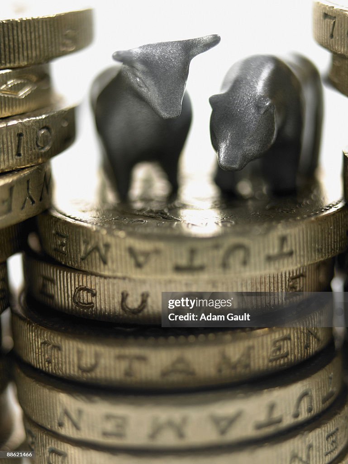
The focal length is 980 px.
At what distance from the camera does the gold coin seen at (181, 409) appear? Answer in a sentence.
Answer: I'd say 0.067 metres.
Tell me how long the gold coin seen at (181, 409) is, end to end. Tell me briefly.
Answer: Roughly 0.021 metres.
